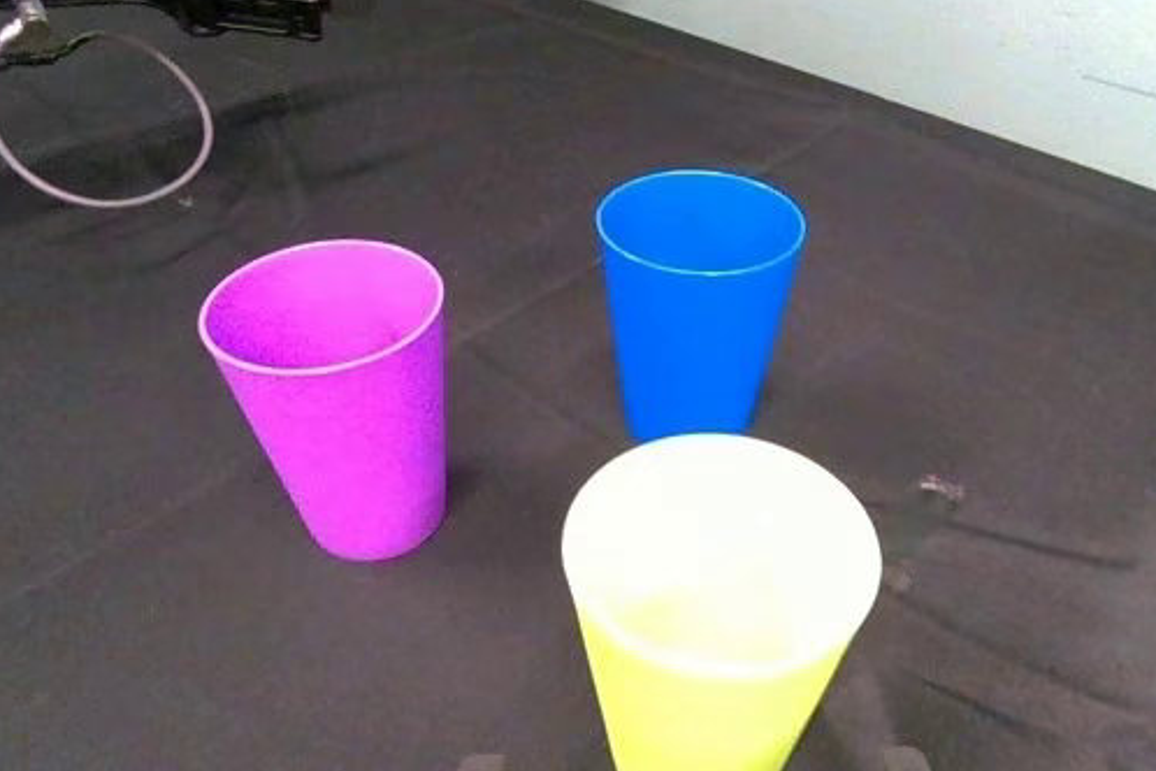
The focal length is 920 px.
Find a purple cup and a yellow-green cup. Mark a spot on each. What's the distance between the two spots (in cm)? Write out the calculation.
Purple cup: pixel (323, 333), depth ~ 27.9 cm
Yellow-green cup: pixel (720, 556), depth ~ 21.9 cm
Offset across the image ~ 13.2 cm
Depth offset = 27.9 - 21.9 = 6.0 cm
Distance = sqrt(offset across the image**2 + depth offset**2) = sqrt(13.2**2 + 6.0**2) = 14.5 cm
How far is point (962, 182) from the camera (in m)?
0.473
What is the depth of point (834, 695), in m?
0.254
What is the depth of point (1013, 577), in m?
0.286
